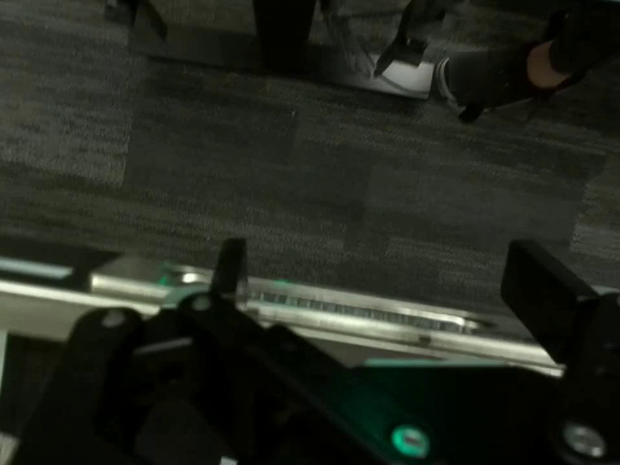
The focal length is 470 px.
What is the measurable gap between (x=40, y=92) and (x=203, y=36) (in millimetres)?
421

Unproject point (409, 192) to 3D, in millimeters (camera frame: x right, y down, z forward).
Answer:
(241, -98, 1160)

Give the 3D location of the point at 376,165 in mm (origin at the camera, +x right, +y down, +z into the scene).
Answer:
(161, -162, 1154)

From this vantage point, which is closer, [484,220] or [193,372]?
[193,372]

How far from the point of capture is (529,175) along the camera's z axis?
1168mm

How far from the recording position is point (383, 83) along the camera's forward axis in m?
1.084

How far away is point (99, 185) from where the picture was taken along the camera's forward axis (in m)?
1.127

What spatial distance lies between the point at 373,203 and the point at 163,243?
20.49 inches

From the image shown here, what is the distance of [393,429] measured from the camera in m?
0.069

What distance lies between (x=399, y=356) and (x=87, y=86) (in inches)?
44.95

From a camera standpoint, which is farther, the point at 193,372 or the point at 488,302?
the point at 488,302

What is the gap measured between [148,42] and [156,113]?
6.23 inches

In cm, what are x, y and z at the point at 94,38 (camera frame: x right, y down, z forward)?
(-51.0, -45.9, 110.4)

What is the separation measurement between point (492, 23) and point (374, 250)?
0.589 meters

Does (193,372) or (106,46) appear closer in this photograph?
(193,372)

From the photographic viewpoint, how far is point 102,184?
1.127 m

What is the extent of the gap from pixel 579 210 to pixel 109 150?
3.763 feet

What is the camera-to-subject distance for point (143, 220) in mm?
1136

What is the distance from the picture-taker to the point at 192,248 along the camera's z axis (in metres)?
1.147

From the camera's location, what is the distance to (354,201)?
1.158m

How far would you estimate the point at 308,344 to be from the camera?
0.093 metres
